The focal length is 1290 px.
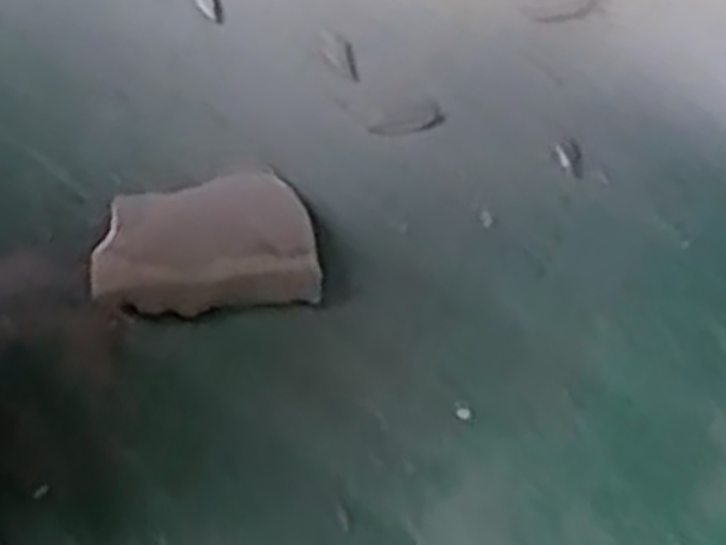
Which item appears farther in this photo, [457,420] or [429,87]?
[429,87]

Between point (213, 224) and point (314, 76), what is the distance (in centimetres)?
9.9

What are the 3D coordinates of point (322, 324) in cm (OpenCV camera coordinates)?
(-1.8, 2.3, 58.0)

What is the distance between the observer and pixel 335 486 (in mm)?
555

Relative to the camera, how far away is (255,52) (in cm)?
64.3

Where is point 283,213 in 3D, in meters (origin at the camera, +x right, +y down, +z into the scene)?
(-0.037, -0.027, 0.595)

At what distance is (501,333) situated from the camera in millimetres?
584

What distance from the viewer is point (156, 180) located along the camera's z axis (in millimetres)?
605

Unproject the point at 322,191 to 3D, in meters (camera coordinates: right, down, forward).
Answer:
(-0.019, -0.038, 0.608)

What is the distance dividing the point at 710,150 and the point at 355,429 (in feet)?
0.72

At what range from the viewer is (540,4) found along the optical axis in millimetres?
661

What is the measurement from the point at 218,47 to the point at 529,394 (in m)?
0.23

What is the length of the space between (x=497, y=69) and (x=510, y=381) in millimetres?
161

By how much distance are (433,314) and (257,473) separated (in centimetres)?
10.5

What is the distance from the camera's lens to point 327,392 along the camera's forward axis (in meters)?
0.57

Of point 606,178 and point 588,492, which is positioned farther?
point 606,178

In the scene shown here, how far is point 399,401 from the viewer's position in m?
0.57

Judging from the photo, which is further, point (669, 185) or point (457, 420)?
point (669, 185)

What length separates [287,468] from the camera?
55.8 centimetres

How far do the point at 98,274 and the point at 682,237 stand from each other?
26.7 cm

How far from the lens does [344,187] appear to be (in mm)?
609
